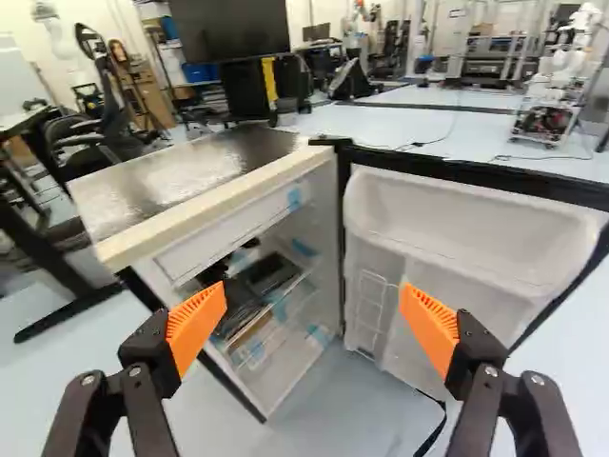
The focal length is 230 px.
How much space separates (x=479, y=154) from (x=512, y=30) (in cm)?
493.8

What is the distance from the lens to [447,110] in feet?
12.30

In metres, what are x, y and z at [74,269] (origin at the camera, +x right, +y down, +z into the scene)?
(-1.152, 0.151, 1.066)

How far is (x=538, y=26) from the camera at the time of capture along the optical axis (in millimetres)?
4289

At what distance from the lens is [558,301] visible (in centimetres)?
37.9

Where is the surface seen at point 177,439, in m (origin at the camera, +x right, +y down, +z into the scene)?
(-0.439, 0.646, 0.711)

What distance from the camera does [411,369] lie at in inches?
27.75

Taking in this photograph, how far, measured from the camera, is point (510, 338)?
0.44m

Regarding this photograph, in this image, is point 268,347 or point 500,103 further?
point 500,103

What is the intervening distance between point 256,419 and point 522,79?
6667mm

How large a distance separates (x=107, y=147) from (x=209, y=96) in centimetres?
392.6

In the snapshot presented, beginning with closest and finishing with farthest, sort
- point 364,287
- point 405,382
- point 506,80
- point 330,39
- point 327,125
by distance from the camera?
point 364,287, point 405,382, point 327,125, point 506,80, point 330,39

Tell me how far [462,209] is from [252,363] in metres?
0.75

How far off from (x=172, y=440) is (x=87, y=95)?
11.806 feet

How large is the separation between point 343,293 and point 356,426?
418 millimetres

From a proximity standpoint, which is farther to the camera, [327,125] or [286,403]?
[327,125]

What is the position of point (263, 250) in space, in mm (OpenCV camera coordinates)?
(-202, 50, 903)

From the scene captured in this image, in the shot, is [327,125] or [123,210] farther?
[327,125]

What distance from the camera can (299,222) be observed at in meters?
0.73

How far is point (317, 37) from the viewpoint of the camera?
6.18 meters

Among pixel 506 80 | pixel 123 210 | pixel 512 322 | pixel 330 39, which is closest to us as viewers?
pixel 123 210

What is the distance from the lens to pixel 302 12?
5.87m

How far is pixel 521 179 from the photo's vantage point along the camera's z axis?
0.33 m
